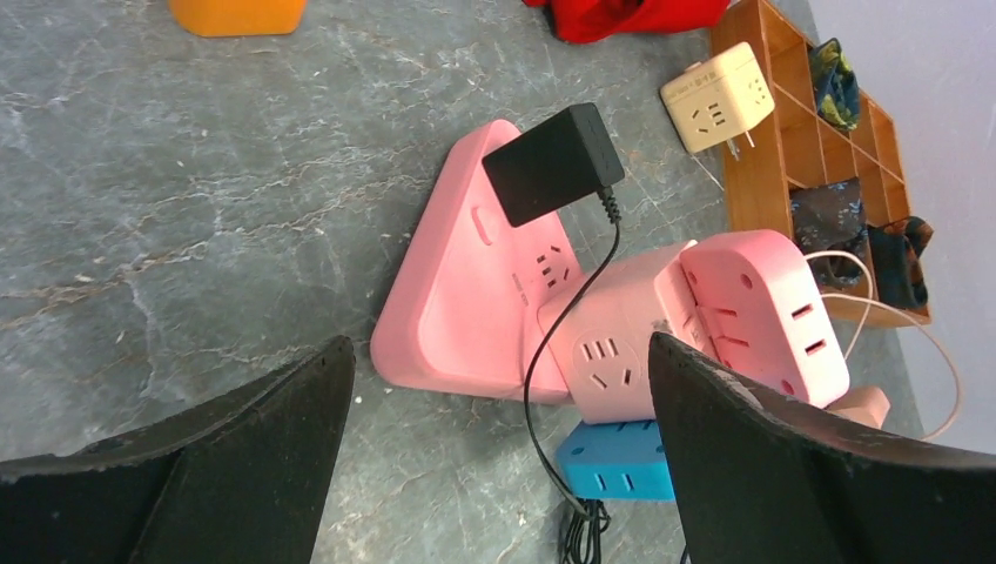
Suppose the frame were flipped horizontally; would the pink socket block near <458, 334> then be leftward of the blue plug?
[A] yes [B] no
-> B
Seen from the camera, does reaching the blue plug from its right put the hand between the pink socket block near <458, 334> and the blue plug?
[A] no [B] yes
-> A
